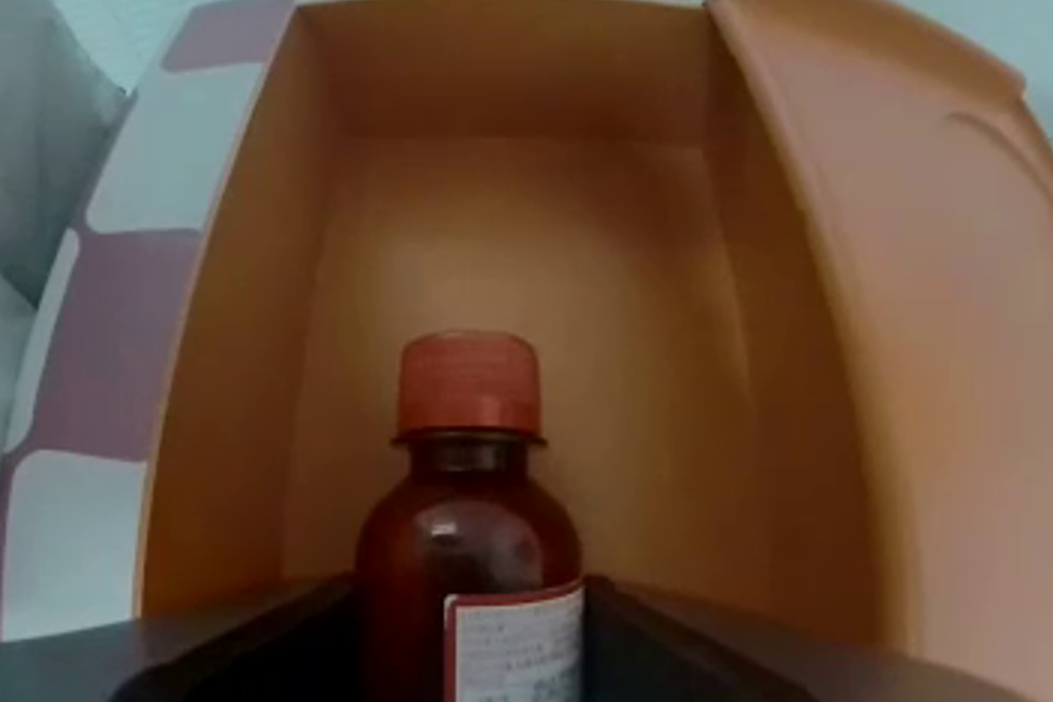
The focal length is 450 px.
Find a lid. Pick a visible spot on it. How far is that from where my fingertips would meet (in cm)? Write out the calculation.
Where the fingertips would meet: pixel (446, 563), depth ≈ 10.7 cm
Lid: pixel (454, 379), depth ≈ 8.8 cm
Ahead = object depth − fingertip depth = 8.8 − 10.7 = -1.9 cm
Right of the fingertips ≈ 0.3 cm
Down from the fingertips ≈ -4.7 cm
Total distance = √(ahead² + right² + down²) = √((-1.9)² + 0.3² + (-4.7)²) = 5.1 cm
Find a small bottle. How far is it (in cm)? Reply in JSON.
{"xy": [466, 553], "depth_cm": 7.8}
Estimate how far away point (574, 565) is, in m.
0.085
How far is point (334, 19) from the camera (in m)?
0.103
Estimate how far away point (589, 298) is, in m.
0.122
